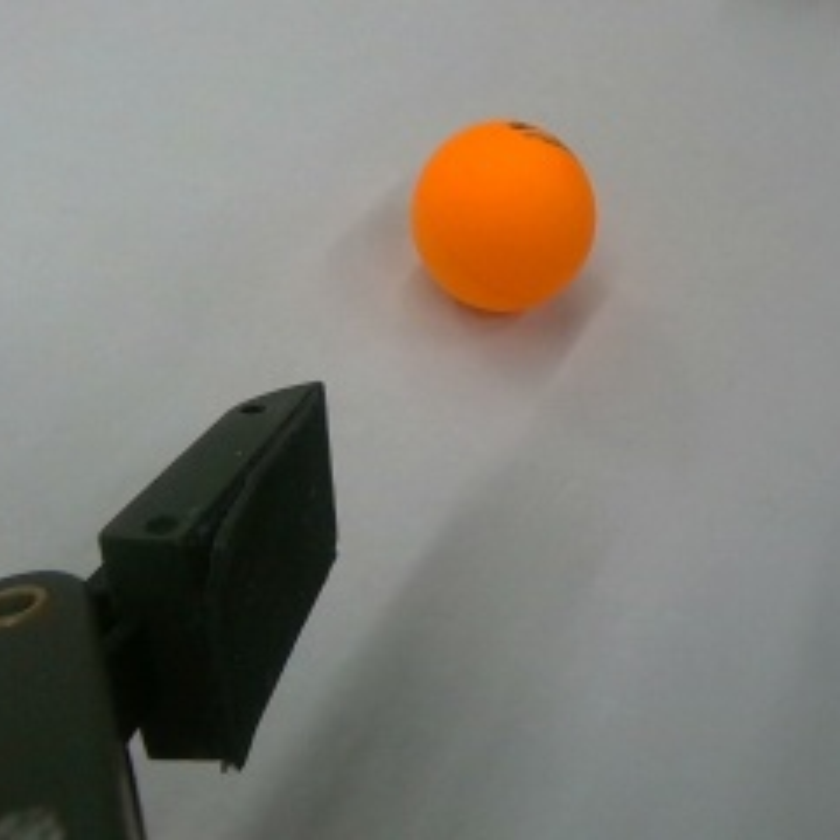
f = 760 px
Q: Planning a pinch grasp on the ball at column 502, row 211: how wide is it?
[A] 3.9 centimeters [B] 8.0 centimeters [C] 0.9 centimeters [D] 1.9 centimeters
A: A
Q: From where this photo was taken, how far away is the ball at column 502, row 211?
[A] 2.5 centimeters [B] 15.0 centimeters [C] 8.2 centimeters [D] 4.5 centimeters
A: B
